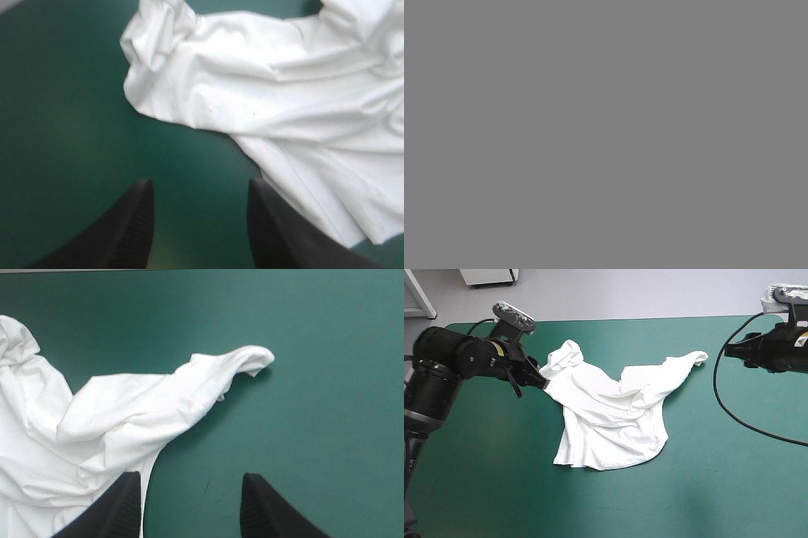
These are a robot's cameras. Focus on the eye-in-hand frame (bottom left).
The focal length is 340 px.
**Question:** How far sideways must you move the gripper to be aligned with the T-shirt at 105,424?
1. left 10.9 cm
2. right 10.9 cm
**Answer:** 1.

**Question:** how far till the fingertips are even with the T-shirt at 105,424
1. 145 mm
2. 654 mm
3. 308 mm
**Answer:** 3.

